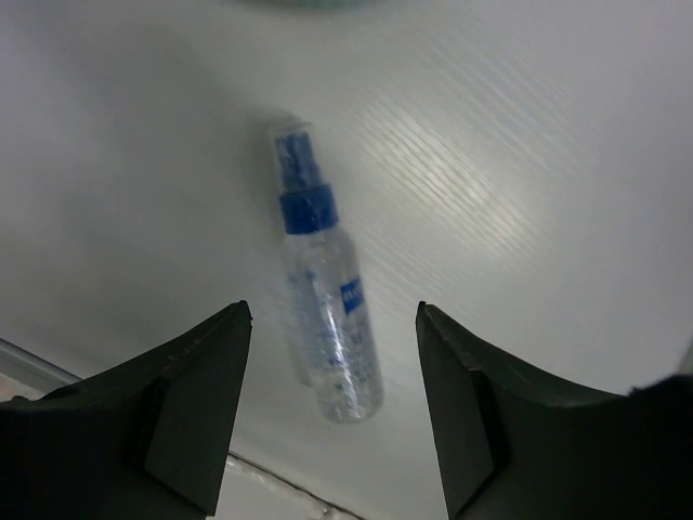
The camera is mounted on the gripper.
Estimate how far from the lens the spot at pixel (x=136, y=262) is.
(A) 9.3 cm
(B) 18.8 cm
B
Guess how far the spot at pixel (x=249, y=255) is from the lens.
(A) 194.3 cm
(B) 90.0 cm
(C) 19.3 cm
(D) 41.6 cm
C
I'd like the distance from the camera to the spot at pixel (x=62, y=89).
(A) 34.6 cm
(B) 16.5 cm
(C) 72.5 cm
B
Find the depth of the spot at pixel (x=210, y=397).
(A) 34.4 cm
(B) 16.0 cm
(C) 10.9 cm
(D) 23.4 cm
C
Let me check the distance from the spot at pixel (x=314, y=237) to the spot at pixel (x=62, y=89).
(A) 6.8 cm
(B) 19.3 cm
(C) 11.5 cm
C
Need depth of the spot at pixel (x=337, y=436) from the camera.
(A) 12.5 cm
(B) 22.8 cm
B
